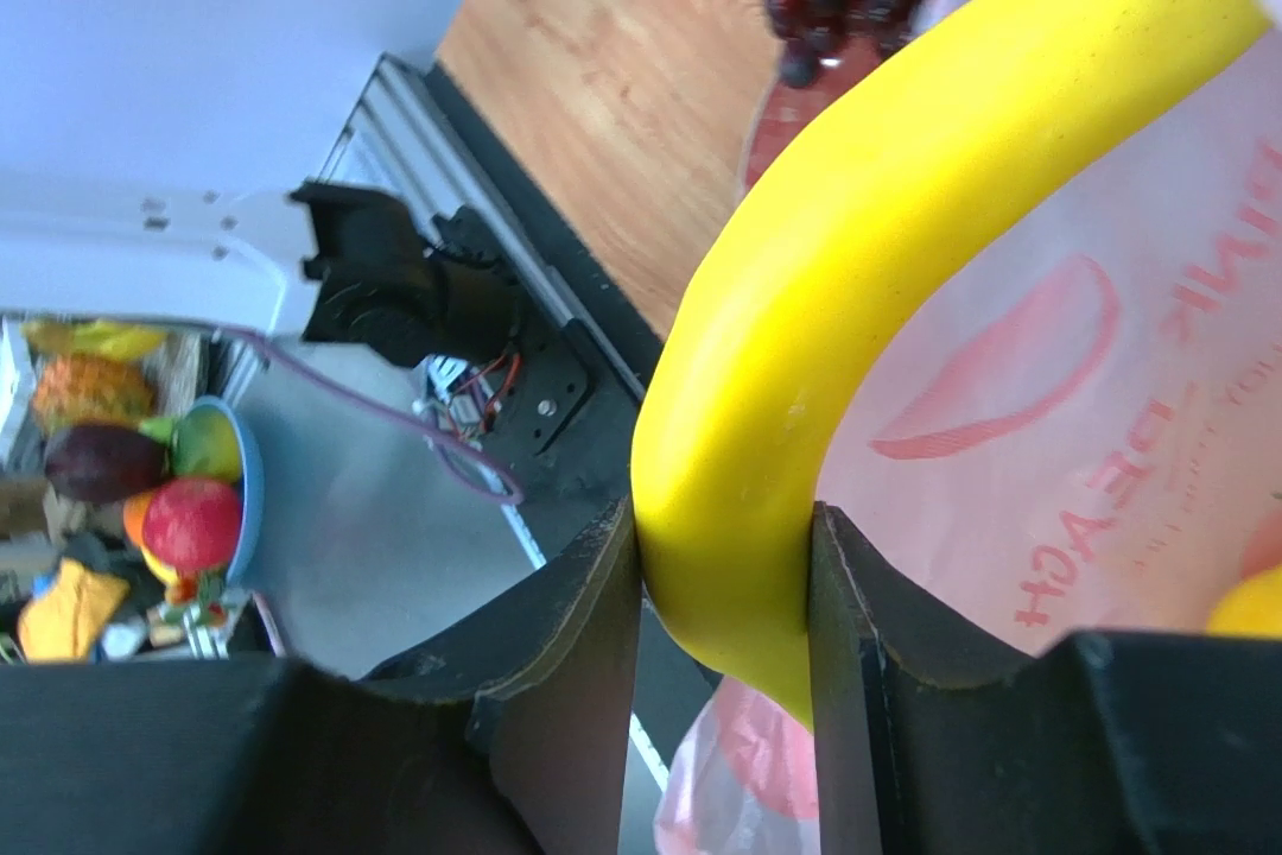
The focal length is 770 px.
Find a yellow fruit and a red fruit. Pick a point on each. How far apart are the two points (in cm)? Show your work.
Yellow fruit: pixel (95, 390), depth ≈ 80.0 cm
Red fruit: pixel (190, 530), depth ≈ 64.7 cm
Difference in the image plane ≈ 24.4 cm
Depth difference = 80.0 − 64.7 = 15.3 cm
Total distance = √(difference in the image plane² + depth difference²) = √(24.4² + 15.3²) = 28.8 cm
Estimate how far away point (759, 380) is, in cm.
11.1
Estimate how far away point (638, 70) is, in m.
0.483
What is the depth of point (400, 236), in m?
0.424
